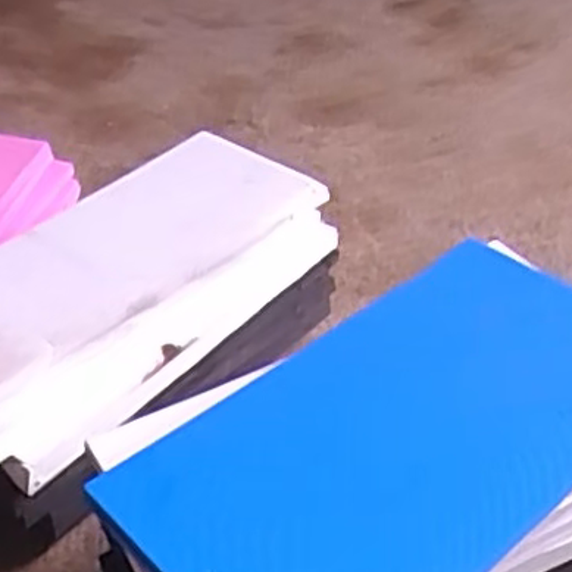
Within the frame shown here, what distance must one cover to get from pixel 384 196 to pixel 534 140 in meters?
0.18

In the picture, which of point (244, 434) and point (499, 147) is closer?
point (244, 434)

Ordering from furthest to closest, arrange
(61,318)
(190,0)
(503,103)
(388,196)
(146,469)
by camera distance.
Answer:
1. (190,0)
2. (503,103)
3. (388,196)
4. (61,318)
5. (146,469)

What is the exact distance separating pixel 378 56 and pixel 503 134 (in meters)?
0.20

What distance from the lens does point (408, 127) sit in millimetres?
948

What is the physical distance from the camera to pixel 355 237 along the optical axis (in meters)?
0.82

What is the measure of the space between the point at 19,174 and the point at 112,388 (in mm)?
308

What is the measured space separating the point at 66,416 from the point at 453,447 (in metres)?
0.23

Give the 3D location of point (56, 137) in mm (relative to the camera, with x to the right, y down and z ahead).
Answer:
(-238, -154, 970)

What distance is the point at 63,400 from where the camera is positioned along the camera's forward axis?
0.55 metres

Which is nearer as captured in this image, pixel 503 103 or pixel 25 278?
pixel 25 278

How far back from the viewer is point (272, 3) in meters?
1.18

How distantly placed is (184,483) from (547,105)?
68.0 cm

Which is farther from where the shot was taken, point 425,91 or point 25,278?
point 425,91

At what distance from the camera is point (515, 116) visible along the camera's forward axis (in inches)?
38.10

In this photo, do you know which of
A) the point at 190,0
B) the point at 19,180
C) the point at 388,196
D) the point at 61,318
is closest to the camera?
the point at 61,318

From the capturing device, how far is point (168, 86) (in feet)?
3.36

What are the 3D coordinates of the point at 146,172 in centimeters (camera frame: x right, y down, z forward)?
(-10.2, -8.2, 68.1)

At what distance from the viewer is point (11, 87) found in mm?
1041

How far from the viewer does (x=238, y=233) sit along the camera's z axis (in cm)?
63.0

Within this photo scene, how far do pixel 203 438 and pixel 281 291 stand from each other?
20.3cm

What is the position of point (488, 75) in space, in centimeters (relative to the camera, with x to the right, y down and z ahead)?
(22.2, -23.0, 104.0)

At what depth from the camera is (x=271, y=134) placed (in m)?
0.96
